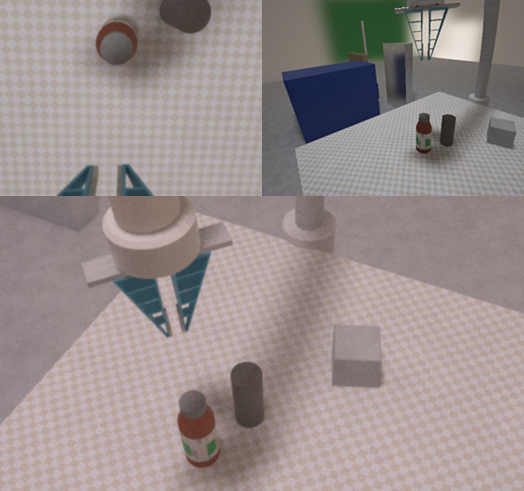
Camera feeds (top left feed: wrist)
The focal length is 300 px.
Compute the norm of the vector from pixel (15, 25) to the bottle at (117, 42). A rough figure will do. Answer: ~7 inches
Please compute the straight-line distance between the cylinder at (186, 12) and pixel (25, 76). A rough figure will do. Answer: ~9 inches
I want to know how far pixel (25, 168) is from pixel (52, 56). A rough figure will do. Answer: ~7 inches
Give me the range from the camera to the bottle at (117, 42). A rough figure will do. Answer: ~11 inches
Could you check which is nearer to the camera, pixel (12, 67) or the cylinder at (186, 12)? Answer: the cylinder at (186, 12)
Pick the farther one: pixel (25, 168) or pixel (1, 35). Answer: pixel (25, 168)
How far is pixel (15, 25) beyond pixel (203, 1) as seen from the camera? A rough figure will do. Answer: ~3 inches
